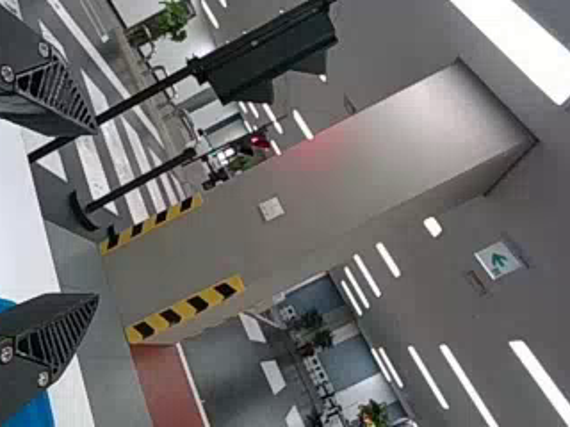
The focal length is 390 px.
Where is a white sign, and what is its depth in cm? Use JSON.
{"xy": [499, 262], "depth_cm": 286.8}
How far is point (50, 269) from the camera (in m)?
0.58
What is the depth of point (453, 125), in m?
2.34
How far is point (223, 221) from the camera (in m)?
2.50
